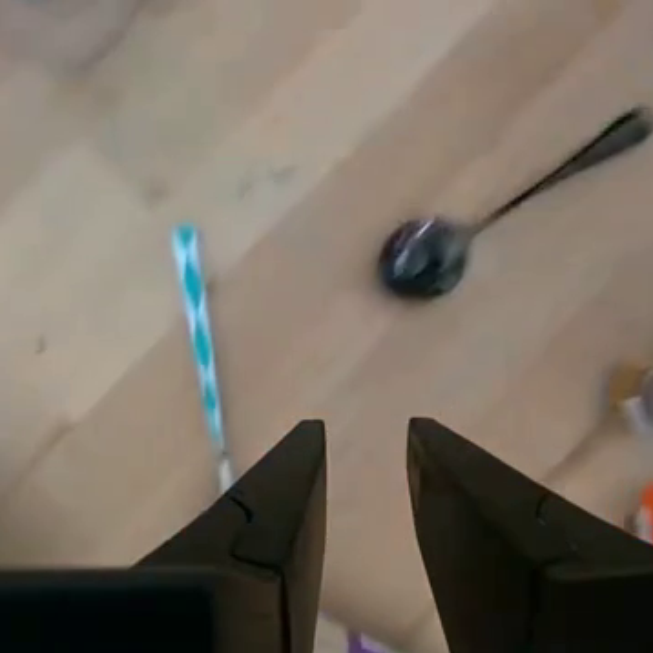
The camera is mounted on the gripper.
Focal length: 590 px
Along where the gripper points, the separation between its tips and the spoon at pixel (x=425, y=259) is 17.3 cm.
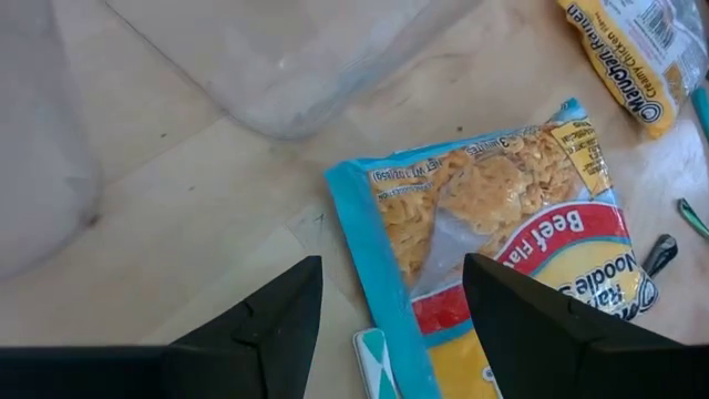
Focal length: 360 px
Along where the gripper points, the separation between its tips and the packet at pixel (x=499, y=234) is 3.2 cm.
